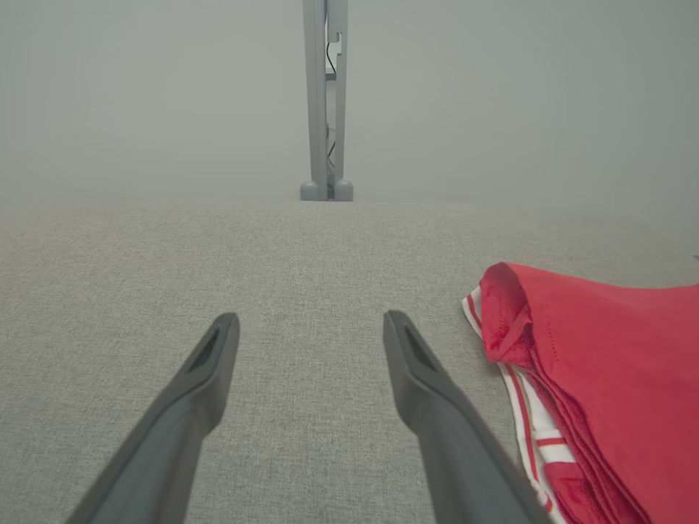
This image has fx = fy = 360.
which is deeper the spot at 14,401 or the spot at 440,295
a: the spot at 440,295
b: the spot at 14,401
a
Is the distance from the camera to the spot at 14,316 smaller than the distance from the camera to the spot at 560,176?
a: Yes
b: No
a
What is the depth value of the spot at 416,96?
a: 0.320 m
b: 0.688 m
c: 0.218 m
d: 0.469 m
b
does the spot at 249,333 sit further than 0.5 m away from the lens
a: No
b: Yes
a
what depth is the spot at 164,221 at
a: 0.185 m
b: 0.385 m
b
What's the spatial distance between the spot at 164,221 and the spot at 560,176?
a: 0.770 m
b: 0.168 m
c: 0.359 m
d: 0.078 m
a
